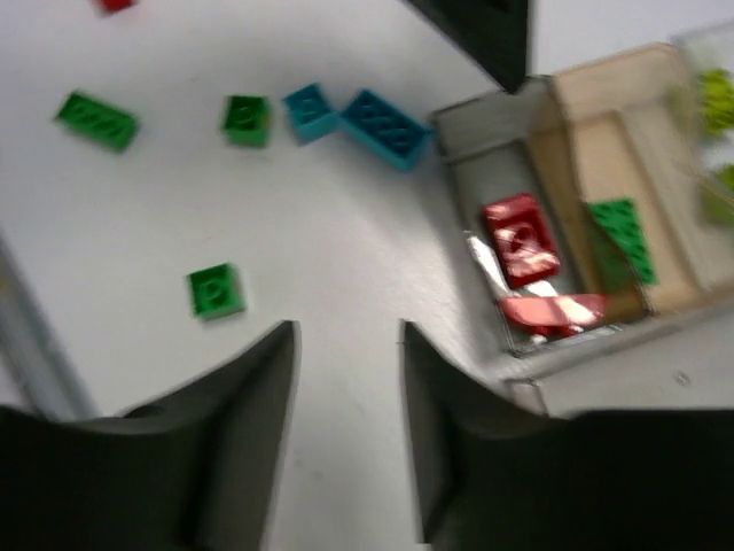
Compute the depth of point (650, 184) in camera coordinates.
12.8 inches
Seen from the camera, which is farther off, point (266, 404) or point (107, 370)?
point (107, 370)
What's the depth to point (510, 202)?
12.1 inches
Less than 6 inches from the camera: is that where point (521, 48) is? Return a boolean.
false
